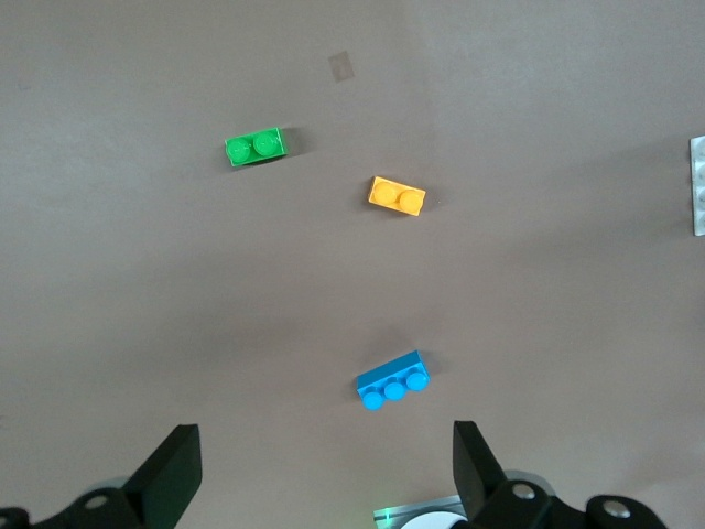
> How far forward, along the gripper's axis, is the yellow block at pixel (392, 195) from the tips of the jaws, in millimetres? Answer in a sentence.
In the gripper's forward direction, the gap from the tips to the yellow block at pixel (392, 195) measures 343 mm.
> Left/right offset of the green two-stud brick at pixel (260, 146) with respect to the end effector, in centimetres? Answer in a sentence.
Relative to the jaws, the side-to-side position of the green two-stud brick at pixel (260, 146) is 9.5 cm to the left.
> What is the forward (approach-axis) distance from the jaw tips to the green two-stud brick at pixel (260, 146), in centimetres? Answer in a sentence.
Counting only the direction the gripper points, the green two-stud brick at pixel (260, 146) is ahead of the jaw tips by 32.1 cm.
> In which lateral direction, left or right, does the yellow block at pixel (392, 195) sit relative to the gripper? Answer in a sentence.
In this image, the yellow block at pixel (392, 195) sits on the gripper's right.
